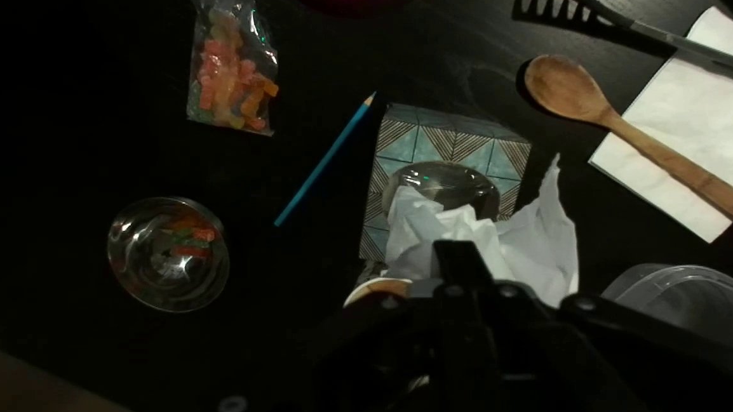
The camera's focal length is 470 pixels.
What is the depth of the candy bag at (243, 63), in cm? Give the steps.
Actual size: about 8.2 cm
Endpoints: (191, 62), (277, 65)
Apparent size = sqrt((277 - 191)^2 + (65 - 62)^2) = 86 px
Distance = focal length * actual size / apparent size = 470 * 8.2 / 86 = 44.8 cm
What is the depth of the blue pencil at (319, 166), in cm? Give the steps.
Actual size: about 17.3 cm
Endpoints: (276, 226), (375, 92)
Apparent size = sqrt((375 - 276)^2 + (226 - 92)^2) = 167 px
Distance = focal length * actual size / apparent size = 470 * 17.3 / 167 = 48.7 cm
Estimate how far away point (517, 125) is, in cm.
45.5
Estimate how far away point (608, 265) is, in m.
0.49
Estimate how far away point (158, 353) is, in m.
0.56
